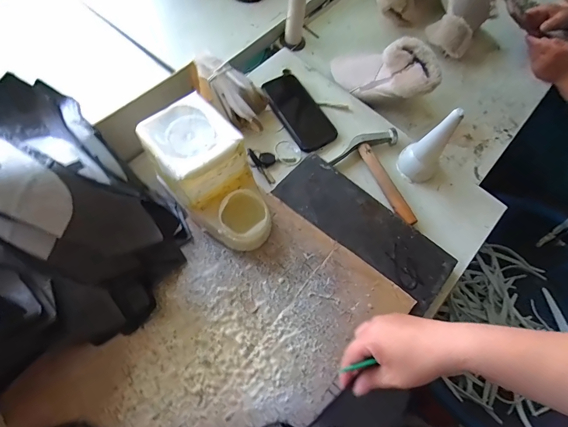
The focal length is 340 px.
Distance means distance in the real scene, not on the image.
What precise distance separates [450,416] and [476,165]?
0.454 meters

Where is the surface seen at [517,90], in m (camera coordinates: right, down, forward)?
(0.495, -0.261, 0.720)

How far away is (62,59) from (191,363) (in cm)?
64.9

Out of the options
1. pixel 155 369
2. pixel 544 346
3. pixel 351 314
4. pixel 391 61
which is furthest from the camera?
pixel 391 61

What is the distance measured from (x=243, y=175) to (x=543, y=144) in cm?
71.2

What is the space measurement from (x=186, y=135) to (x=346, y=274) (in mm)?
299

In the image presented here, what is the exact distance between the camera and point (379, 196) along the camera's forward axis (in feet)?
1.934

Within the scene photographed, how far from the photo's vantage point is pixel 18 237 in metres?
0.382

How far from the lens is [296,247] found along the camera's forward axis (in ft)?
1.688

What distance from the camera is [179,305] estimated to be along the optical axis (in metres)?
0.468

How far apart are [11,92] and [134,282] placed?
304 millimetres

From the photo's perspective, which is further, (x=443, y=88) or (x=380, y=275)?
(x=443, y=88)

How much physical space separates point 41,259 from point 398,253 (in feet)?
1.558

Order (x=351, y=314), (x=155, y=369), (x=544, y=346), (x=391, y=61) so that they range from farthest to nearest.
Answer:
(x=391, y=61), (x=351, y=314), (x=155, y=369), (x=544, y=346)

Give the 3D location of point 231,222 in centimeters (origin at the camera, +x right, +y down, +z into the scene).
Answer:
(-8.1, 1.4, 52.5)

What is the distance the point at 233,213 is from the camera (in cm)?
52.2

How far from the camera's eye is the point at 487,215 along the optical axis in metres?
0.579

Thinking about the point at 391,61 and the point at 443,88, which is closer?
the point at 391,61

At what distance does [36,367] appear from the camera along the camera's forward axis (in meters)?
0.420

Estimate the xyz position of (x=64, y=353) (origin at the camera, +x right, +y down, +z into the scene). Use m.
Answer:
(-0.278, 0.176, 0.430)

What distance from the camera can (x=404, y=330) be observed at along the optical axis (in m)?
0.346

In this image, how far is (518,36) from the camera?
72.3cm

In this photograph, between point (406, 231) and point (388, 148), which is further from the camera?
point (388, 148)
